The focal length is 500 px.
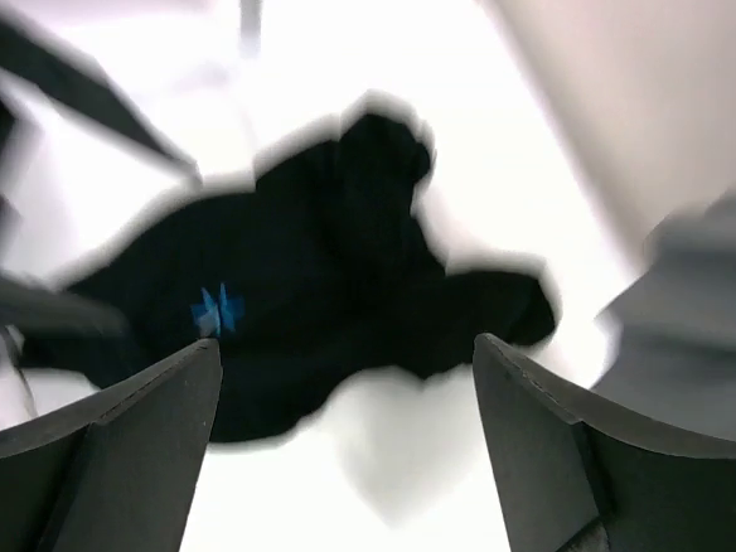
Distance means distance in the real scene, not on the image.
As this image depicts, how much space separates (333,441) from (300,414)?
4.6 cm

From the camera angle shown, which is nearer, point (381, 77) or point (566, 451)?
point (566, 451)

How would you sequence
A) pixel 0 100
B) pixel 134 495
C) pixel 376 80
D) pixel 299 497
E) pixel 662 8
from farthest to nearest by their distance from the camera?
pixel 376 80 > pixel 662 8 > pixel 299 497 > pixel 0 100 > pixel 134 495

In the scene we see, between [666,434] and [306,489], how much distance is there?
461mm

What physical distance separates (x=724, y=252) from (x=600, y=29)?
45.7 centimetres

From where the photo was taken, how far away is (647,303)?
0.305 m

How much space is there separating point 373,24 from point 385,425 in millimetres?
529

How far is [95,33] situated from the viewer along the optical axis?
1.878 ft

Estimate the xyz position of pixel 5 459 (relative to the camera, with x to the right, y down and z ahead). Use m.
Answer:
(-0.047, 0.024, 0.063)

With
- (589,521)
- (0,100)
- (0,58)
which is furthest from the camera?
(0,100)

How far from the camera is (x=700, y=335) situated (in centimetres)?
26.9

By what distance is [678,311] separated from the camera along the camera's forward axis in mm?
288

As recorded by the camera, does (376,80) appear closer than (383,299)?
No

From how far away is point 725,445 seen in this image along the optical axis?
68mm

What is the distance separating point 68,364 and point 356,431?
0.929 ft

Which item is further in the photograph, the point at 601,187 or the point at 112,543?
the point at 601,187

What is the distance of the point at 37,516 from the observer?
6.6cm

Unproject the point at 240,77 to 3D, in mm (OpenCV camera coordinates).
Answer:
(-155, -241, 603)

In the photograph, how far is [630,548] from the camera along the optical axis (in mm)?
64

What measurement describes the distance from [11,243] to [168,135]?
0.193 meters

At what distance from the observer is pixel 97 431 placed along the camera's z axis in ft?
0.266

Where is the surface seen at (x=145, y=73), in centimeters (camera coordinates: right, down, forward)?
(-25.3, -23.0, 56.3)

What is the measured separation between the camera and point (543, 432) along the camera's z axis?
9.1 centimetres
